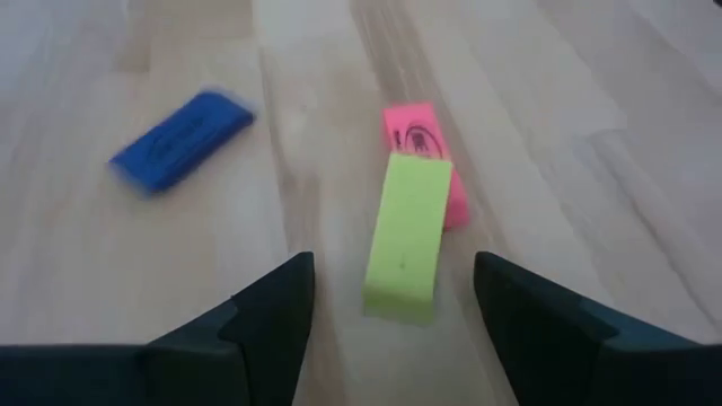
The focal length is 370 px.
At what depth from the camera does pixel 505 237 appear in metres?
0.120

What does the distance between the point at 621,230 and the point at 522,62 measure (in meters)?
0.083

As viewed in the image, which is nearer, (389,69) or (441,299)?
(441,299)

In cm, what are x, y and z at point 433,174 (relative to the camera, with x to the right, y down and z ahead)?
(2.2, -1.0, 11.3)

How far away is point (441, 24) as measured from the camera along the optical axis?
17.2 centimetres

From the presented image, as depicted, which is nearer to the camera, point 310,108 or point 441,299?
point 441,299

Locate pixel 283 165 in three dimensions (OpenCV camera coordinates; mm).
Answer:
(-29, -15, 132)

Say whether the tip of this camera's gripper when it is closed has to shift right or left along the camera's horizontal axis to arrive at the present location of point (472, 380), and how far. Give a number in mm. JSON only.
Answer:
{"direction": "right", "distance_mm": 19}

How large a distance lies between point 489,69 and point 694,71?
0.091 meters

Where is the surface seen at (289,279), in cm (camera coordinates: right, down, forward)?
(-1.8, 1.7, 8.6)

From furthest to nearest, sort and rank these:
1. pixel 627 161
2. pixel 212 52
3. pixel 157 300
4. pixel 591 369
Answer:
1. pixel 212 52
2. pixel 627 161
3. pixel 157 300
4. pixel 591 369

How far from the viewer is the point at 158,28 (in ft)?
0.551

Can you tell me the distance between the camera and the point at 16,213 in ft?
0.399

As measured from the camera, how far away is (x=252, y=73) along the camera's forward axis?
0.154 metres

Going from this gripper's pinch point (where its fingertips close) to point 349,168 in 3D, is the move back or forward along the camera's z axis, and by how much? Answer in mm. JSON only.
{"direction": "forward", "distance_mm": 22}

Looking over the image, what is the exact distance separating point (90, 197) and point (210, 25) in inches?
3.78

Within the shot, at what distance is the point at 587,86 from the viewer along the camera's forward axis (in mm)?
154

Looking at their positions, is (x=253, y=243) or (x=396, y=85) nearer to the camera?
(x=253, y=243)

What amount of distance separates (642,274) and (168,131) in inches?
6.58

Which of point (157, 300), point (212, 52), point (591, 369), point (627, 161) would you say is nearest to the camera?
point (591, 369)

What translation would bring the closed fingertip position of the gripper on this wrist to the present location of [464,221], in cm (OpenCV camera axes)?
(2.3, -1.4, 1.3)

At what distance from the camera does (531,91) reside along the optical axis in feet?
0.497

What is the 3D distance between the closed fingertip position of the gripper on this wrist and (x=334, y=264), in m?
0.020

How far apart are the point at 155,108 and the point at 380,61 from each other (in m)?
0.095

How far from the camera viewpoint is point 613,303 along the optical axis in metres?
0.109

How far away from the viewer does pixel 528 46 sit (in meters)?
0.165

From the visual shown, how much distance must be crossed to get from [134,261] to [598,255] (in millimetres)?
148
